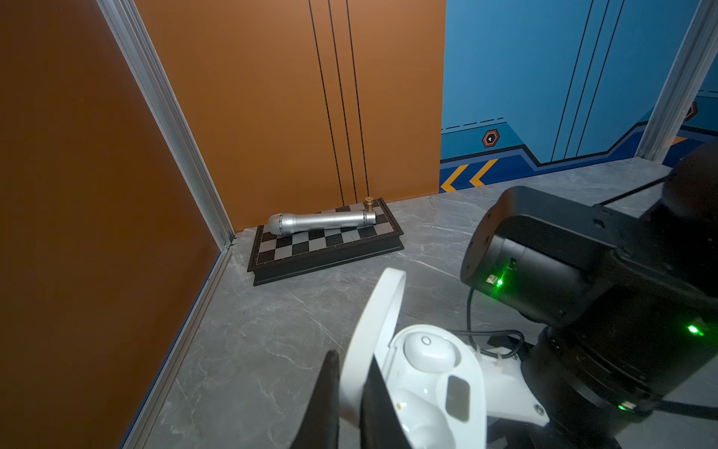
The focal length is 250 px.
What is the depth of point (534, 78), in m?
0.604
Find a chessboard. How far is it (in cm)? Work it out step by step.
Position in the image: (288, 256)
Opposite edges: (250, 257), (396, 221)
Size in pixels = sqrt((396 - 250)^2 + (257 - 221)^2) = 150 px
Real size: about 31.3 cm
Distance from the camera = focal length * real size / size in pixels = 250 * 31.3 / 150 = 52.2 cm
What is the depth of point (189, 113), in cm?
56.8
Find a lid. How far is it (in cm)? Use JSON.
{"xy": [372, 335], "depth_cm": 8.2}
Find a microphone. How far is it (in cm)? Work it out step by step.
Position in the image: (285, 223)
Opposite edges: (268, 224), (375, 221)
Size in pixels = sqrt((375 - 268)^2 + (224 - 221)^2) = 107 px
Real size: about 22.8 cm
Distance from the camera = focal length * real size / size in pixels = 250 * 22.8 / 107 = 53.3 cm
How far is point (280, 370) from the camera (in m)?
0.358
